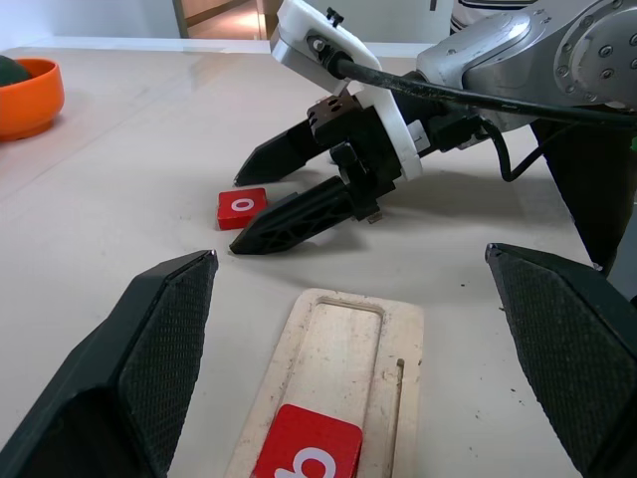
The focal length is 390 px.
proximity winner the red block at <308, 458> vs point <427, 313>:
red block at <308, 458>
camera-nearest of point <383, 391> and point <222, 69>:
point <383, 391>
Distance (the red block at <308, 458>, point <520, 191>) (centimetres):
22
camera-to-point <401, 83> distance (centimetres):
15
